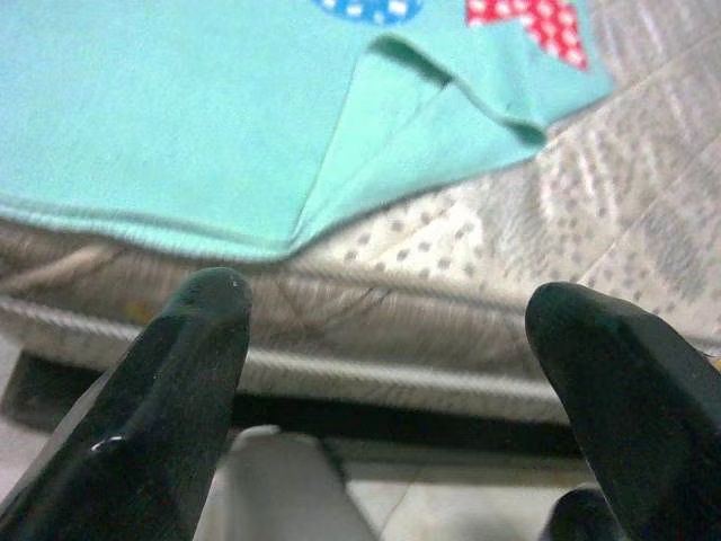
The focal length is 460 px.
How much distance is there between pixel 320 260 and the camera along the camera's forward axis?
0.845 ft

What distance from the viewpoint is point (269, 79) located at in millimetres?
298

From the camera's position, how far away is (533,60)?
1.365 ft

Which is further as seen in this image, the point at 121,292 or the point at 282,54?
the point at 282,54

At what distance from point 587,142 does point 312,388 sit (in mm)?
317

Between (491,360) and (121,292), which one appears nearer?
(121,292)

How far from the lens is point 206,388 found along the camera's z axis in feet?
0.241

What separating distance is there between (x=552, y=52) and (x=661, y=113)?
0.458 ft

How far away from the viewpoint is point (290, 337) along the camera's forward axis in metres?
0.276

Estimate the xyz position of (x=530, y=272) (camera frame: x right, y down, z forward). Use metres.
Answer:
(0.111, 0.000, 0.314)

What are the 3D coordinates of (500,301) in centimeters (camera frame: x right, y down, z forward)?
(8.5, 1.9, 29.5)

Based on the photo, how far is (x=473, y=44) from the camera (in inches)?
15.35

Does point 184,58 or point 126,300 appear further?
point 184,58

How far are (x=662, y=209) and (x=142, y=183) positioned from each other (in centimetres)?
41.2

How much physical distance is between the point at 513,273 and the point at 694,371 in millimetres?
249

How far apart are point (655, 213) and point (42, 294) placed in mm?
454

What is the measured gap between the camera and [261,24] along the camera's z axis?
0.319 meters

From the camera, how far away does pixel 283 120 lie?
0.286m

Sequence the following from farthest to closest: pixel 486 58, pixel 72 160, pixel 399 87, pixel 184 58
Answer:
pixel 486 58 → pixel 399 87 → pixel 184 58 → pixel 72 160

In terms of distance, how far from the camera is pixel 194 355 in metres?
0.068

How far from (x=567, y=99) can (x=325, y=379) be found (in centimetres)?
32.6

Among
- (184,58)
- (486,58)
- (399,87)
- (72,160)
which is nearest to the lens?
(72,160)

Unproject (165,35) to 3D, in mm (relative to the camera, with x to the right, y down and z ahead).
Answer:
(-128, -149, 284)
